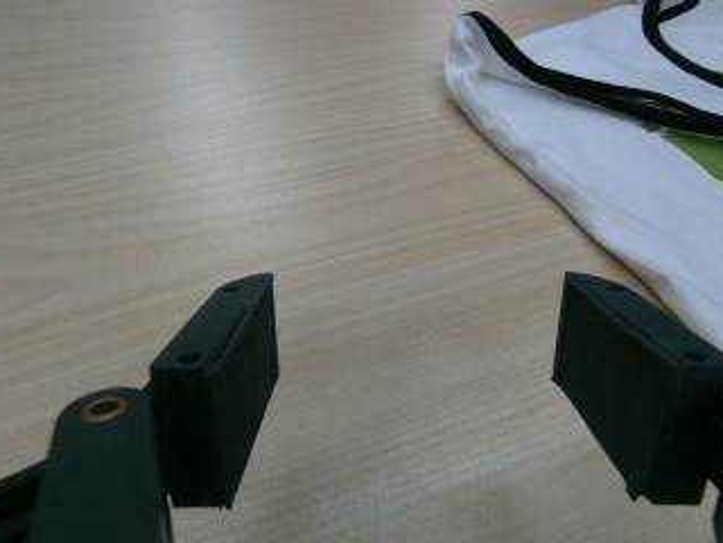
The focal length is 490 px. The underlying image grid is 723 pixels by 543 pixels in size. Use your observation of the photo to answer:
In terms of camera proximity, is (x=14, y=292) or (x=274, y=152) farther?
(x=274, y=152)

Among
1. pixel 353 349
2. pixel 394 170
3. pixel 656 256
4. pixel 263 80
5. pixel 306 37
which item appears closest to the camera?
pixel 353 349

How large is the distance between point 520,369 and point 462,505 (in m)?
0.04

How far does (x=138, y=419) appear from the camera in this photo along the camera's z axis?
0.207 feet

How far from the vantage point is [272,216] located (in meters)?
0.19

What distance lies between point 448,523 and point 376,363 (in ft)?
0.15

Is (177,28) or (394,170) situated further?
(177,28)

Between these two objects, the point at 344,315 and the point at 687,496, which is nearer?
the point at 687,496

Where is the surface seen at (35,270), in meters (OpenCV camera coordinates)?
(-0.108, 0.000, 0.166)

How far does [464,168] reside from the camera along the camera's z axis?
0.21 m

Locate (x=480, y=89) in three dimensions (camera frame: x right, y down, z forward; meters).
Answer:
(0.061, -0.093, 0.248)

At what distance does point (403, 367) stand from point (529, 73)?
181mm

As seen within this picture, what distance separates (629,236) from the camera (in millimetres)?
174

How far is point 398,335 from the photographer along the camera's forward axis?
0.487 feet

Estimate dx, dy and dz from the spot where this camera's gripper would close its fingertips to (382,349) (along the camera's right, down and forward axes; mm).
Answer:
(-7, 15, 32)

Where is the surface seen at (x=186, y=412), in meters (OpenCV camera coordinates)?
(-0.024, 0.019, 0.068)

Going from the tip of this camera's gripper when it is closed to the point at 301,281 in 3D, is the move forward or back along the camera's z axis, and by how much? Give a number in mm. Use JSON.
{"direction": "forward", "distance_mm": 50}

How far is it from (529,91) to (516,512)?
209 millimetres

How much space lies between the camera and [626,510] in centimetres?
11.3

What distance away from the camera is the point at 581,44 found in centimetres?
28.4

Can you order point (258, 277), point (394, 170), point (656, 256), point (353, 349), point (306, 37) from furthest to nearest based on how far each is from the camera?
1. point (306, 37)
2. point (394, 170)
3. point (656, 256)
4. point (353, 349)
5. point (258, 277)

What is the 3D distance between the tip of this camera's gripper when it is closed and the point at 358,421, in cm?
3.8

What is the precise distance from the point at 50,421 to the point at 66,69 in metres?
0.22

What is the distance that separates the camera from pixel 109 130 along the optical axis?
0.23 metres

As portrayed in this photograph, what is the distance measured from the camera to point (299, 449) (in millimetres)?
124

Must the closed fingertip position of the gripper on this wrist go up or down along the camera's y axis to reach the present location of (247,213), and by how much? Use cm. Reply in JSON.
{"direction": "up", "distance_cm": 2.9}

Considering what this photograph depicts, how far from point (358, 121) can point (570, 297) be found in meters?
0.17
